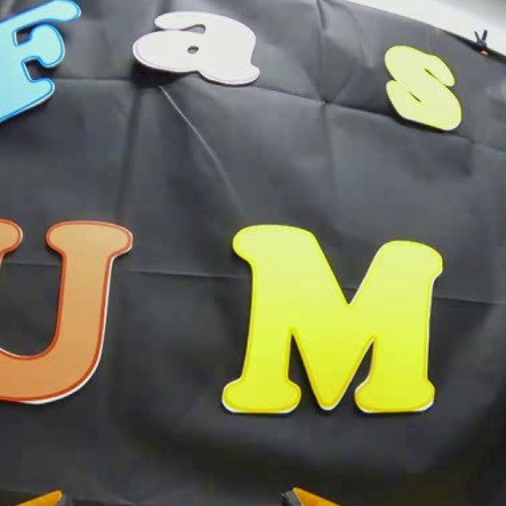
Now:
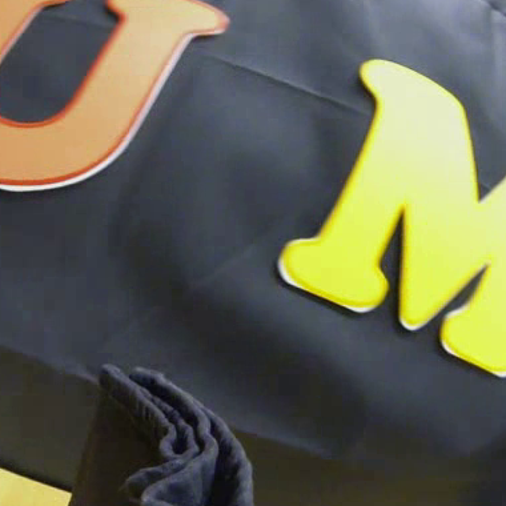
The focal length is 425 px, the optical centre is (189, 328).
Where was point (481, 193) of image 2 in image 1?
[349, 297]
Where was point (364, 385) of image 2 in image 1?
[314, 456]
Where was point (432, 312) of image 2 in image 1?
[341, 392]
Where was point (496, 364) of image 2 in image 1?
[413, 404]
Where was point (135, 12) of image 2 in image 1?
[69, 248]
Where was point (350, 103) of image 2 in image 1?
[233, 273]
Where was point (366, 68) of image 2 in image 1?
[236, 241]
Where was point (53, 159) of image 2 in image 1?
[59, 377]
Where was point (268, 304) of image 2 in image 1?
[225, 428]
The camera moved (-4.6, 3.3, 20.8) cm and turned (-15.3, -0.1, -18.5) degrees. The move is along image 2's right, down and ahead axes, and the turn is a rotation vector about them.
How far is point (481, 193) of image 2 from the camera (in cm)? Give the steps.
Match in image 1: (349, 297)
Lens distortion: too large to triangulate
Depth by eye ≈ 35.4 cm
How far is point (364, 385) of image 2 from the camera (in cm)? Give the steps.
Match in image 1: (314, 456)
Lens distortion: too large to triangulate
Depth by eye ≈ 40.0 cm
